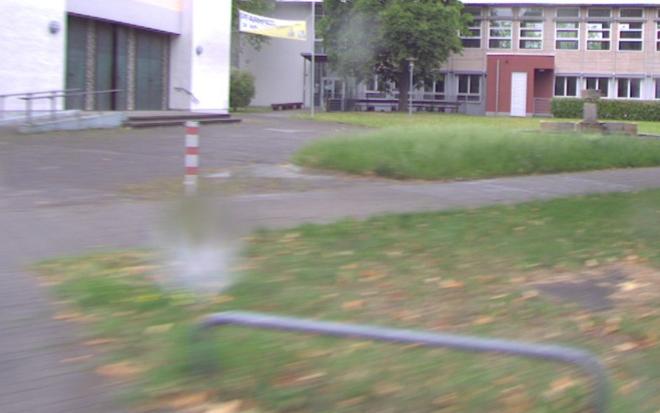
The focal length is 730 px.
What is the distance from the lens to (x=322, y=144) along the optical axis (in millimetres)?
14000

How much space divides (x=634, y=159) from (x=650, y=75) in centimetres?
3940

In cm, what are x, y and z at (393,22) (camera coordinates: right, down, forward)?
(378, -1051, 4274)

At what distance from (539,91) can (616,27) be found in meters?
9.41

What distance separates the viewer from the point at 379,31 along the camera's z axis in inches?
1717

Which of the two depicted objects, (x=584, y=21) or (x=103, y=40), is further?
(x=584, y=21)

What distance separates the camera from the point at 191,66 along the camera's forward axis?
31520mm

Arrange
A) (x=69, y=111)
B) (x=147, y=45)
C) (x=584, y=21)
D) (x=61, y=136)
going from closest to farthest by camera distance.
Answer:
(x=61, y=136), (x=69, y=111), (x=147, y=45), (x=584, y=21)

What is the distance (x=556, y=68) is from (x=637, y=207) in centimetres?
4594

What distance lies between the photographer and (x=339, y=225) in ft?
24.2

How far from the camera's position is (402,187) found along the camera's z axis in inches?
425

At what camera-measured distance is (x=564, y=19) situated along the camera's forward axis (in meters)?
60.1

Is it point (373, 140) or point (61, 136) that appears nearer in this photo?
point (373, 140)

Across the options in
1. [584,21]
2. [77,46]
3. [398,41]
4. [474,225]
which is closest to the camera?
[474,225]

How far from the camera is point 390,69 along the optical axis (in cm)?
5172

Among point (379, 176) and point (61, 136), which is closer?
point (379, 176)

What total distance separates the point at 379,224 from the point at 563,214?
2303 millimetres

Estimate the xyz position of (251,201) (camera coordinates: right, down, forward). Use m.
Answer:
(-0.94, -0.07, 9.23)

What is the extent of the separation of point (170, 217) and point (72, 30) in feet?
65.2

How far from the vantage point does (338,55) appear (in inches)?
1821

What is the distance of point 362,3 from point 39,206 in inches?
1464

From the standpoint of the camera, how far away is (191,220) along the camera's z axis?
783cm

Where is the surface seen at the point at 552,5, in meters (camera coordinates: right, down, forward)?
(16.28, -14.07, 51.15)
